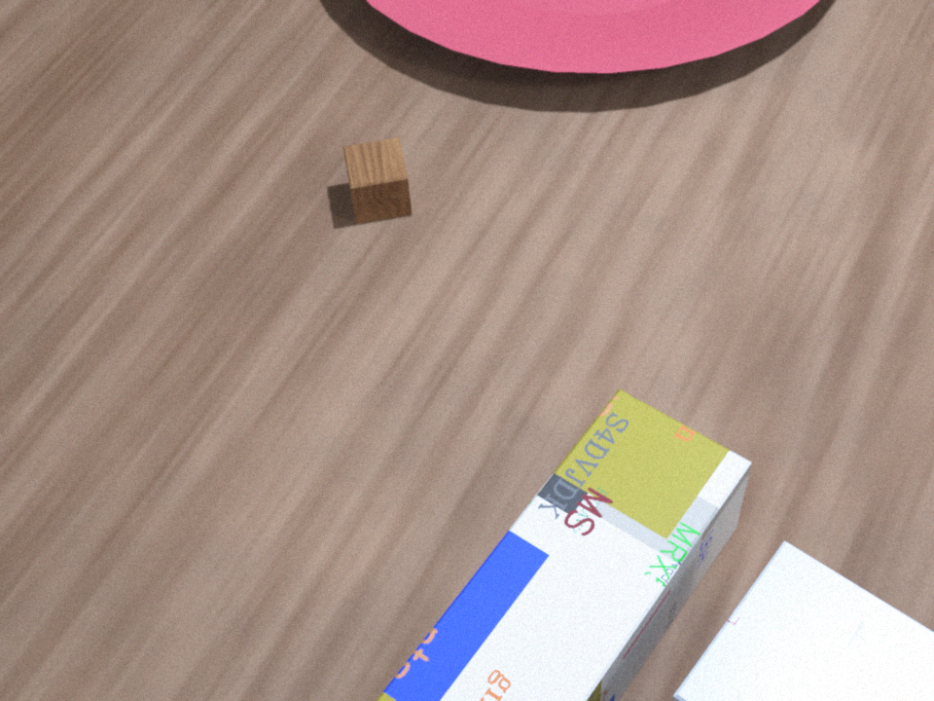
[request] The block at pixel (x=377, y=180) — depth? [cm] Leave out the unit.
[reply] 48.1
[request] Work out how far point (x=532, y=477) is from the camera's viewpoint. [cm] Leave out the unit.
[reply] 43.5
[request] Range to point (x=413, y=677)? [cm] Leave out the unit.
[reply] 35.6
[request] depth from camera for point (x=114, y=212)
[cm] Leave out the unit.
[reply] 50.6
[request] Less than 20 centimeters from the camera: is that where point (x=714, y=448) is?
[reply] no
